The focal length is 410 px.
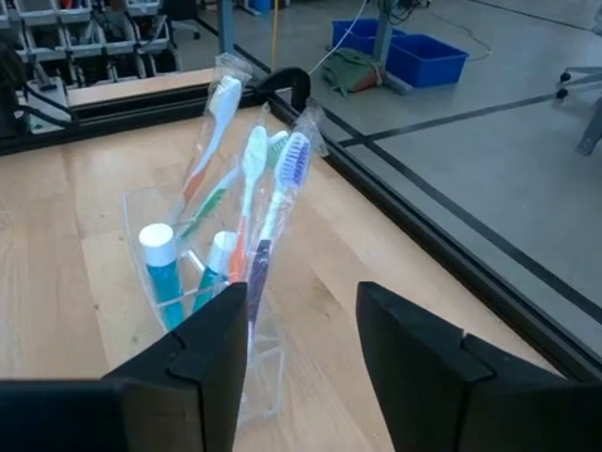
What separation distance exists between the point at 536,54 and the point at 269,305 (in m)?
4.193

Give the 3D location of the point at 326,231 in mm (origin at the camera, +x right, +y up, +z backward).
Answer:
(25, -6, -421)

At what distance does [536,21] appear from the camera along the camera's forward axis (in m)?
4.361

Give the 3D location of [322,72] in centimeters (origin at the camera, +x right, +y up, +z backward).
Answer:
(15.0, 110.8, -293.1)

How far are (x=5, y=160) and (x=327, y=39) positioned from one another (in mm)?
3393

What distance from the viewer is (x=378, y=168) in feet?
6.882

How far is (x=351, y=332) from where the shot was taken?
1.078 ft

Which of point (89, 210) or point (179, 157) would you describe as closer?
point (89, 210)

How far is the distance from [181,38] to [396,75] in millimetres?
1737

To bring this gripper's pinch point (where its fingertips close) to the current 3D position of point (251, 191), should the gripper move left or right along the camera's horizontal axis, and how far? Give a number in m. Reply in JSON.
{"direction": "left", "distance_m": 0.031}

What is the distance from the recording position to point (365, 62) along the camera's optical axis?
281.6 centimetres

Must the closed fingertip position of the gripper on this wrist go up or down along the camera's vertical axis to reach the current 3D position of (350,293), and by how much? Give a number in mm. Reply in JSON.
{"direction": "down", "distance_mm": 40}

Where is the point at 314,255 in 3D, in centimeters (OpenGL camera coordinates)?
(1.2, -2.8, -39.2)

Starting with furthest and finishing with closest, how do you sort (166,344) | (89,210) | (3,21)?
1. (3,21)
2. (89,210)
3. (166,344)

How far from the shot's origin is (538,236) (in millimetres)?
1796

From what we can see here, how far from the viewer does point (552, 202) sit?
1.998 m

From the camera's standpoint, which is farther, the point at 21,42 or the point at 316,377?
the point at 21,42

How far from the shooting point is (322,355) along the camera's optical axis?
0.309m

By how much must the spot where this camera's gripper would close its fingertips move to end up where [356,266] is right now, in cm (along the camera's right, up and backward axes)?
(5.1, -1.9, -27.5)

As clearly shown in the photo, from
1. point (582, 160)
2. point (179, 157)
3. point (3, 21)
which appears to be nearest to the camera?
point (179, 157)

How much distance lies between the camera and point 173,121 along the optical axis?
1.903 ft

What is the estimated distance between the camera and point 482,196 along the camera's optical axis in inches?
78.20

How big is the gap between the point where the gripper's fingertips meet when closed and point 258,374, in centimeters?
20.6

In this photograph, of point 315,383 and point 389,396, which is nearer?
point 389,396

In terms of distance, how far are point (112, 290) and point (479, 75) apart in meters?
3.465

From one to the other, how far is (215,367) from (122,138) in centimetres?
54.5

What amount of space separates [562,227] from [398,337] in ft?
6.873
